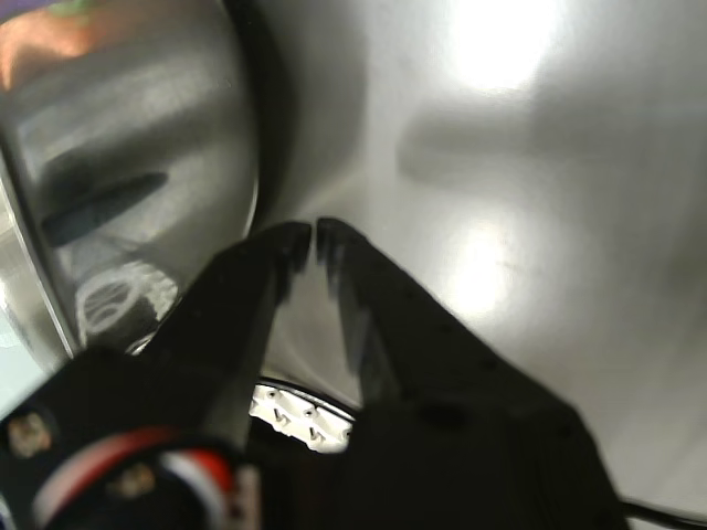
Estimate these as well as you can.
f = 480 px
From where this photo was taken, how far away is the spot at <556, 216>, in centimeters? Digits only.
12.4
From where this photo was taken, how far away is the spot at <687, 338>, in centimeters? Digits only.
11.3
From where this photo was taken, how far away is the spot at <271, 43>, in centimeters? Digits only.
14.7
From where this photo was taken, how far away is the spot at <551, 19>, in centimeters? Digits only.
9.4
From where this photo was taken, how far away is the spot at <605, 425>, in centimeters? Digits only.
14.9
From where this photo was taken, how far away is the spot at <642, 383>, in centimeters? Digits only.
13.1
